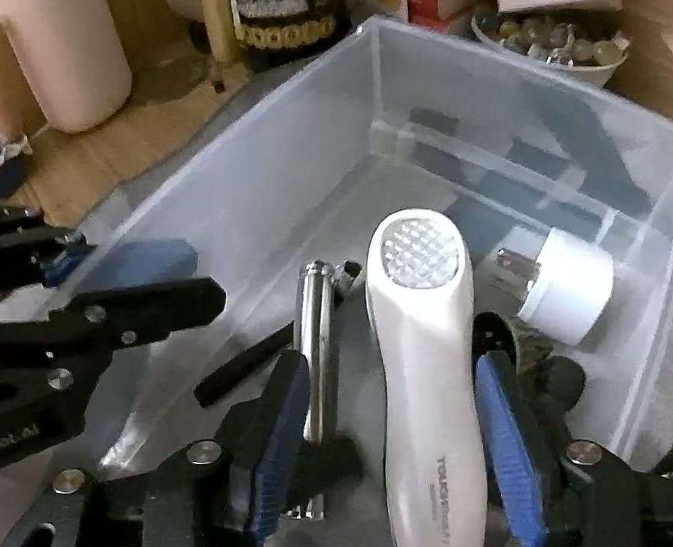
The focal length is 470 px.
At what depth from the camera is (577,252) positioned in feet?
0.528

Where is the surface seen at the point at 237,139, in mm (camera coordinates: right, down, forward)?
(-38, -49, 165)

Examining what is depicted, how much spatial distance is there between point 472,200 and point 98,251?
17.4cm

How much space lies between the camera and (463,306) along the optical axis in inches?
6.17

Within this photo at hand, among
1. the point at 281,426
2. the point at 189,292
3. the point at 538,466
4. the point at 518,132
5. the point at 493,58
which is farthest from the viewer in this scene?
the point at 518,132

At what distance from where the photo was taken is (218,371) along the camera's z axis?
0.185 metres

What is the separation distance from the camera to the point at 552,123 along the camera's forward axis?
18.0 centimetres

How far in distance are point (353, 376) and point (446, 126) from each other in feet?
0.427

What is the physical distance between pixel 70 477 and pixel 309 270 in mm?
135

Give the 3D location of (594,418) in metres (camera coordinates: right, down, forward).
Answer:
(0.101, 0.060, 0.159)

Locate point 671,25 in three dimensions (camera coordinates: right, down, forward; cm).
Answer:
(23.1, -17.5, 22.9)

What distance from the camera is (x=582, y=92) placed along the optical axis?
0.159 meters

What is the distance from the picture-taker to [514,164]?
0.212m

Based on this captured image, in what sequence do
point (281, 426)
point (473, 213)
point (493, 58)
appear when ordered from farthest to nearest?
point (473, 213) > point (493, 58) > point (281, 426)

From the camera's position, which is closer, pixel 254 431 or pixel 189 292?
pixel 254 431

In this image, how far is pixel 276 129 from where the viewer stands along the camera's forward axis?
18.1cm

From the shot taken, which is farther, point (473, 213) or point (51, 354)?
point (473, 213)

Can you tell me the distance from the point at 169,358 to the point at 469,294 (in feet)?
0.425

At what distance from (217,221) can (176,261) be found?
0.078 feet

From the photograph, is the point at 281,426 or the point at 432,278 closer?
the point at 281,426

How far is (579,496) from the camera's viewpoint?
2.61 inches

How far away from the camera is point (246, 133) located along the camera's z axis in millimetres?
169
